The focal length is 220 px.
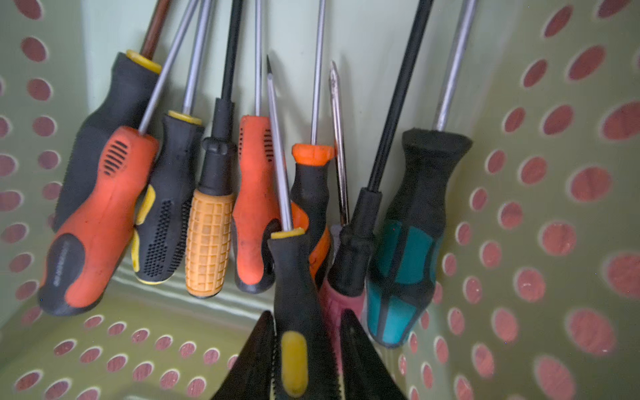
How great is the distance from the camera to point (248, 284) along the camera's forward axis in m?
0.109

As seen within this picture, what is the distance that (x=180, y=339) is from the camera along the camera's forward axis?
0.141 m

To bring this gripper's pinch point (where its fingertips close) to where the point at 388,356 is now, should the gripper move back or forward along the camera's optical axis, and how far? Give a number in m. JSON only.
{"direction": "forward", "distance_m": 0.040}

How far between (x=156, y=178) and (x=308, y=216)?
0.075m

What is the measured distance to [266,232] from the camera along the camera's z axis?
0.107 m

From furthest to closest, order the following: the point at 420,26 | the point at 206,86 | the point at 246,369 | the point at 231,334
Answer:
1. the point at 231,334
2. the point at 206,86
3. the point at 420,26
4. the point at 246,369

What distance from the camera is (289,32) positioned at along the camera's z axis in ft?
0.340

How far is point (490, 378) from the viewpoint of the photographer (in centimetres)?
7.2

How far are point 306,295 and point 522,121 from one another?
0.095 m

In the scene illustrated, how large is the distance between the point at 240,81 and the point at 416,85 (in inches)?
3.30

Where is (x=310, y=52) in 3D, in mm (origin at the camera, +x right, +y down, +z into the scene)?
(1, -62, 105)

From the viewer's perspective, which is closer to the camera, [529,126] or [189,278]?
[529,126]

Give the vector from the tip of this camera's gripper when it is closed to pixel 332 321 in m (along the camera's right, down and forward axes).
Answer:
(0.011, 0.000, 0.001)

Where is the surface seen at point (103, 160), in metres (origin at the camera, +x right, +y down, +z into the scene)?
(-0.090, -0.014, 0.099)

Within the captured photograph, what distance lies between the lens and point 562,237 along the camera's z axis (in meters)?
0.060

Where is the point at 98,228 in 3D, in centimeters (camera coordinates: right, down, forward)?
(-9.3, 1.4, 10.0)

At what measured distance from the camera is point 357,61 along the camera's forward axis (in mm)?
103

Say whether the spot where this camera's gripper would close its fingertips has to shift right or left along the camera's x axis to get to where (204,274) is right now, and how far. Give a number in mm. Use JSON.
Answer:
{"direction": "left", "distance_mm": 54}

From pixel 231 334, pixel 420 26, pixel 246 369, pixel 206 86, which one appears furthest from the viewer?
pixel 231 334

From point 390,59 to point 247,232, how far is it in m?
0.099

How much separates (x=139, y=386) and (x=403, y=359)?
14.0 centimetres

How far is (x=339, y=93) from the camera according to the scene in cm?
10.5

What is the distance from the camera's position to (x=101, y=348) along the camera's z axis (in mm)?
128

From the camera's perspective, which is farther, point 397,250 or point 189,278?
point 189,278

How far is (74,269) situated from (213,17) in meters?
0.124

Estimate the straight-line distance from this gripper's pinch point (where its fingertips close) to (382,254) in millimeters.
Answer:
45

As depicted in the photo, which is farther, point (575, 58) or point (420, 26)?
point (420, 26)
